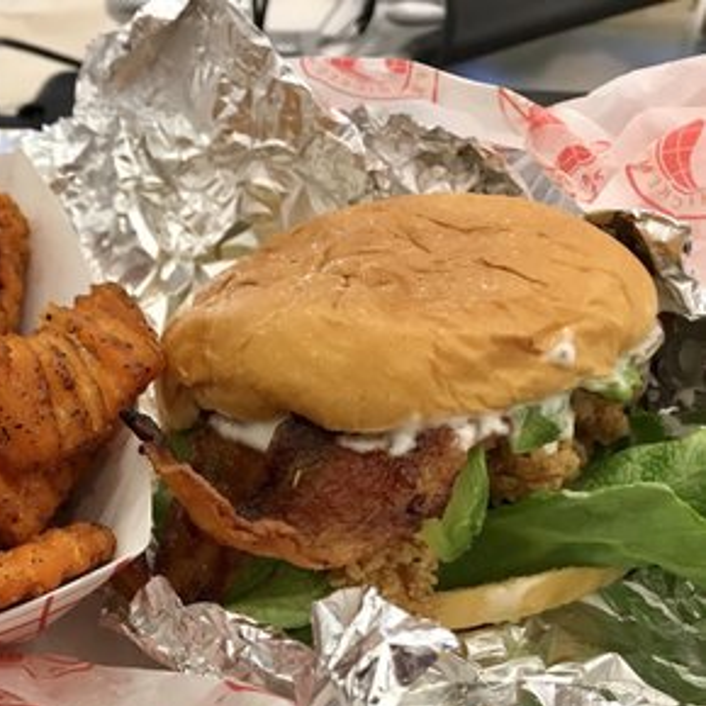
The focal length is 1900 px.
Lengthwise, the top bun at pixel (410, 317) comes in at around 4.2 inches.
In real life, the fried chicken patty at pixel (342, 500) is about 4.1 inches long.
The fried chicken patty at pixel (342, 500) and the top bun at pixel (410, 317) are 1.7 inches apart.
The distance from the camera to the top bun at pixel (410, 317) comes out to 16.2 inches.
